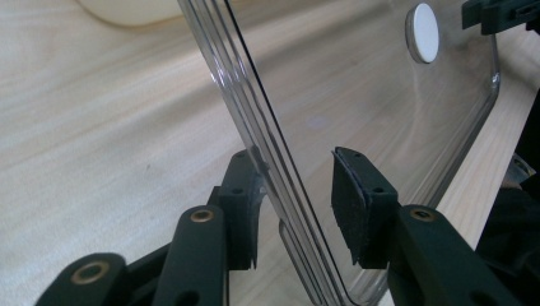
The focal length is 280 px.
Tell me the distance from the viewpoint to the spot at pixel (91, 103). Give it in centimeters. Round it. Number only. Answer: 14
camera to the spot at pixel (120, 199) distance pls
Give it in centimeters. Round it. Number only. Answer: 13
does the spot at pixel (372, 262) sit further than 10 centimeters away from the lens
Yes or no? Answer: no
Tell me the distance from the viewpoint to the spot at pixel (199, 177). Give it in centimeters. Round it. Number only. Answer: 14
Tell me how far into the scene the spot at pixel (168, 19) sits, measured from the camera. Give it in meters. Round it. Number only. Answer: 0.18
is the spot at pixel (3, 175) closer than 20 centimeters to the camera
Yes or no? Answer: yes
